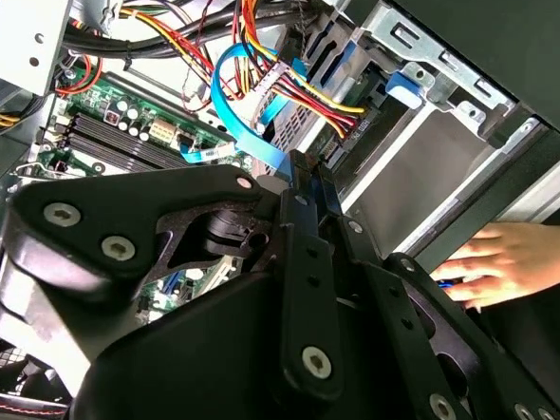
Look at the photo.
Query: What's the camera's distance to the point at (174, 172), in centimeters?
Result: That's 10.1cm.
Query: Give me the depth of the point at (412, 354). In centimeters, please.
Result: 7.7cm or so.
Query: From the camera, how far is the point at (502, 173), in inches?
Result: 7.3in, roughly.
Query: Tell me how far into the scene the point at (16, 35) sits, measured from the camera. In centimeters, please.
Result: The depth is 13.9cm.
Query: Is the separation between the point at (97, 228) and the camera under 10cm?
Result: Yes
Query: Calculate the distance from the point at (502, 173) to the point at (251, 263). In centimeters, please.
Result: About 14.2cm apart.
